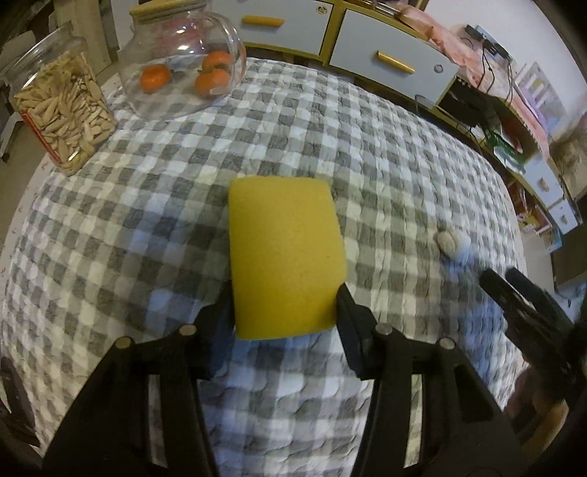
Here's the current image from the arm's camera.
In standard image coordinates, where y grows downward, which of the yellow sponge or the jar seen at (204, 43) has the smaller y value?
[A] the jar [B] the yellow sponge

A

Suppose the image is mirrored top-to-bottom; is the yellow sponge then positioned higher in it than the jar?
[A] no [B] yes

B

